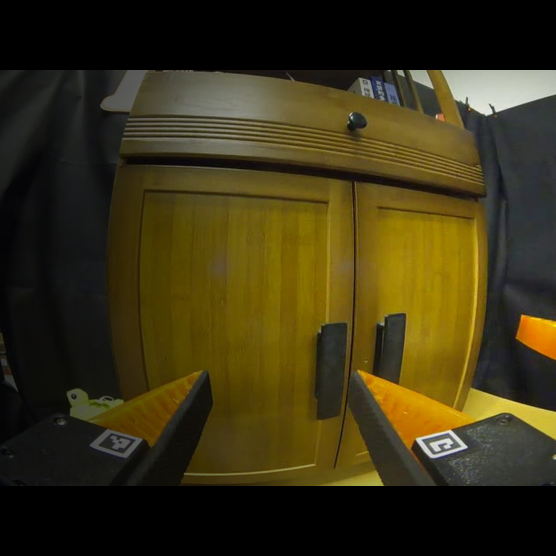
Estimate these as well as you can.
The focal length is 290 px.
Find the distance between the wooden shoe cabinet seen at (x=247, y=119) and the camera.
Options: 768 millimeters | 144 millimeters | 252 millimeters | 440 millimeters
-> 252 millimeters
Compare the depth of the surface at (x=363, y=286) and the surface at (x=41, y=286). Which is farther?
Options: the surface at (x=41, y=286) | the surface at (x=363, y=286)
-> the surface at (x=41, y=286)
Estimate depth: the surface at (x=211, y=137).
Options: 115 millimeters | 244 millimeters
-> 244 millimeters
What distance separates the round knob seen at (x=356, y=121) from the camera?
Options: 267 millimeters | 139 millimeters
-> 267 millimeters
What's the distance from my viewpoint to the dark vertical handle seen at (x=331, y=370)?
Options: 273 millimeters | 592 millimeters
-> 273 millimeters
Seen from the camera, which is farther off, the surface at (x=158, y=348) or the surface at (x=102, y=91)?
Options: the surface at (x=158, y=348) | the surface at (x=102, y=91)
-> the surface at (x=102, y=91)
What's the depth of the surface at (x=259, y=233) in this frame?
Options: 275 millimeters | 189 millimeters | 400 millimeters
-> 275 millimeters
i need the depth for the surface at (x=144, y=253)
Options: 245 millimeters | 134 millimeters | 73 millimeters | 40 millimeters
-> 245 millimeters
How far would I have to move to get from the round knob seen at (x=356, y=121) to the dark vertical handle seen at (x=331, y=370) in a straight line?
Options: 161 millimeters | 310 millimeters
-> 310 millimeters
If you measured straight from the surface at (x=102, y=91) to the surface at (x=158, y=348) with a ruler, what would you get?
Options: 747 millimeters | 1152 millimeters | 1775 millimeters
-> 747 millimeters
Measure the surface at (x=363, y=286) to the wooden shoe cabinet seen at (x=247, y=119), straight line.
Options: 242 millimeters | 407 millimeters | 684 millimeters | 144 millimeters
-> 242 millimeters
